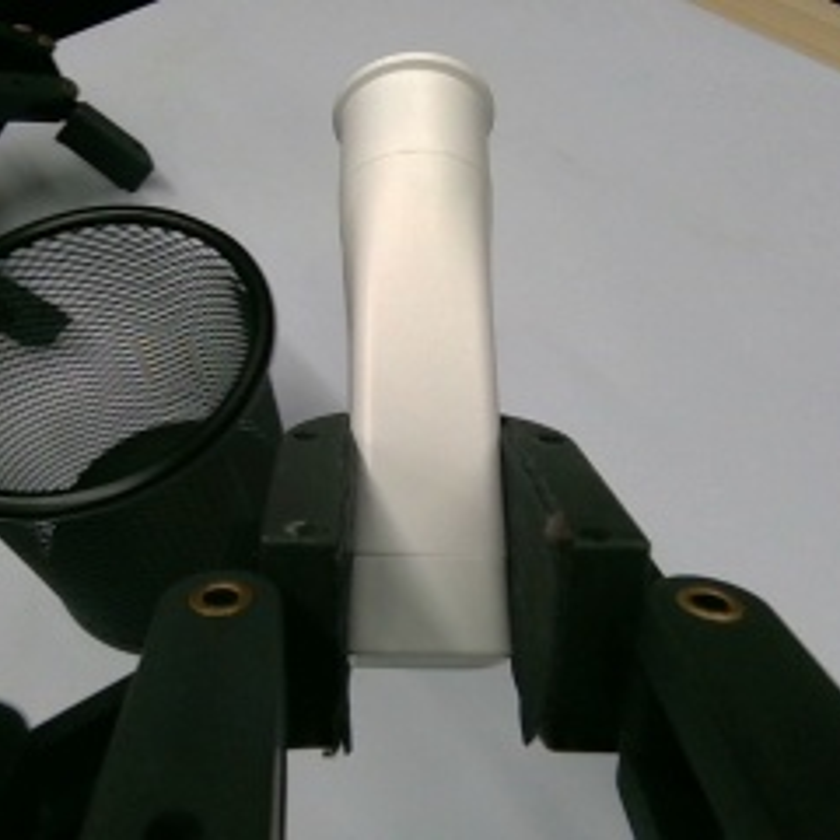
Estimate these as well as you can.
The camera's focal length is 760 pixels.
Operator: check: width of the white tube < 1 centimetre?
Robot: no
